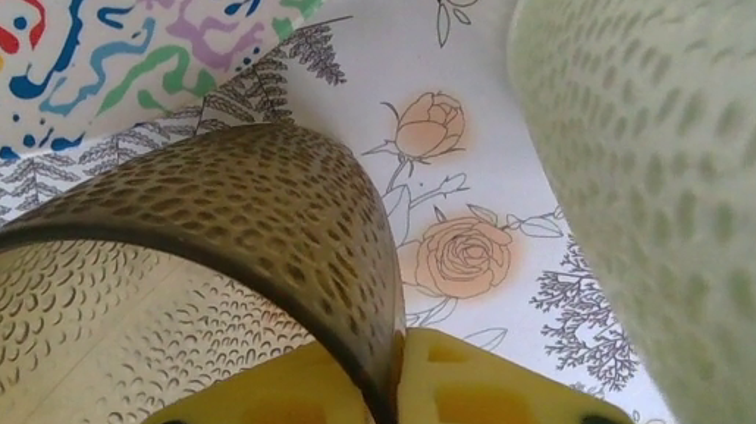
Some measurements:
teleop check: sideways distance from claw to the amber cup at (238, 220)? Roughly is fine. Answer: Left 0.02 meters.
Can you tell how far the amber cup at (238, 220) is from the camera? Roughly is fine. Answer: 0.07 meters.
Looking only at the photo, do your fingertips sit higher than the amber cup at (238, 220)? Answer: No.
